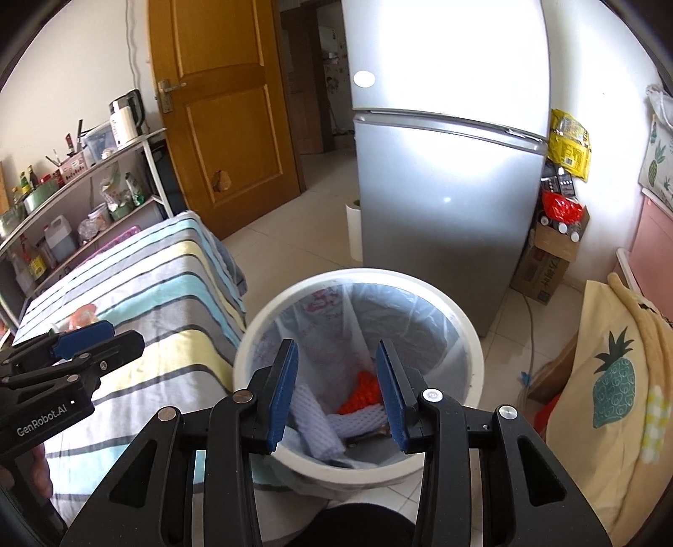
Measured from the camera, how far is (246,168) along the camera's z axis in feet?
4.41

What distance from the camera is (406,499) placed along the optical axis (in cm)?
42.9

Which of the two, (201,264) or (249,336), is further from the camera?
(201,264)

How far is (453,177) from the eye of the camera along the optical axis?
503mm

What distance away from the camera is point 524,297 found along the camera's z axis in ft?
2.75

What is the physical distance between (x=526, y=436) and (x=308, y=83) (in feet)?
10.19

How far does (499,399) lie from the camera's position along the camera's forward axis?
0.58m

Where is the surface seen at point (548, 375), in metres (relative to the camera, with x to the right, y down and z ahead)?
(0.550, 0.238, 0.463)

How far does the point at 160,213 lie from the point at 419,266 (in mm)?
1410

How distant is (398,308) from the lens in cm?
32.6

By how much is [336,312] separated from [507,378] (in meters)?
0.64

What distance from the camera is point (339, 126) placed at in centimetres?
285.6

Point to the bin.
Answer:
(246, 357)

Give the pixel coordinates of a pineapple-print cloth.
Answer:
(610, 378)

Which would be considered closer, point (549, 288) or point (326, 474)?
point (326, 474)

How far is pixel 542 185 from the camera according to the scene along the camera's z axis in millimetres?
598

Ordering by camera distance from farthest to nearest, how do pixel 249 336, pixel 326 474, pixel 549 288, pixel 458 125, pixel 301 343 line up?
pixel 549 288
pixel 458 125
pixel 301 343
pixel 249 336
pixel 326 474

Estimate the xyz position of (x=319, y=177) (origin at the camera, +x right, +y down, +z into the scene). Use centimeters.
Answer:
(-12.7, -88.2, 204.3)

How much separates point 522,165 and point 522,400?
0.63 metres
